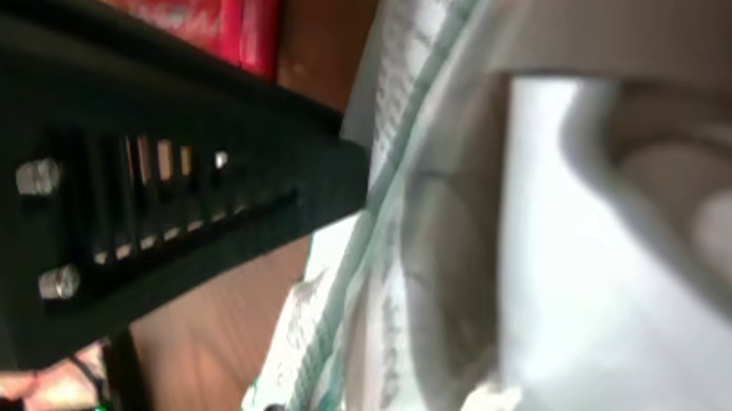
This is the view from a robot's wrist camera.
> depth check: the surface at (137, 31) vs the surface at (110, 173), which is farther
the surface at (137, 31)
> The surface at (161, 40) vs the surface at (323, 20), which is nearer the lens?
the surface at (161, 40)
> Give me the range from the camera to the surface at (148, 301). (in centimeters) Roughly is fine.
11 cm
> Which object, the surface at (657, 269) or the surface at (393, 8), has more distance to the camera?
the surface at (393, 8)
